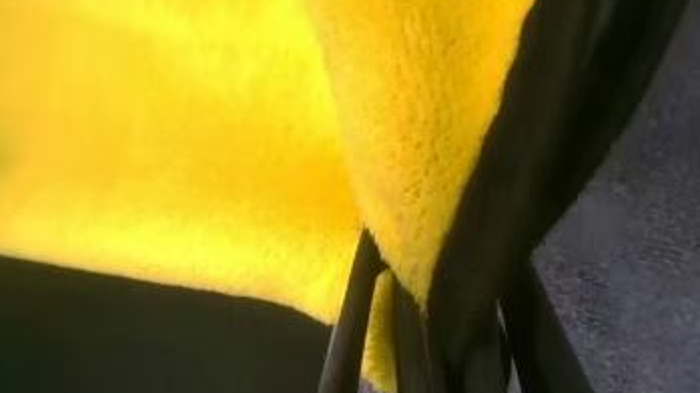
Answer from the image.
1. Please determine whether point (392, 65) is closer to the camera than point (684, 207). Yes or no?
yes
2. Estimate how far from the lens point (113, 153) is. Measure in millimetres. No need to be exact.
206 mm
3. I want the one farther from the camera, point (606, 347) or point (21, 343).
point (21, 343)
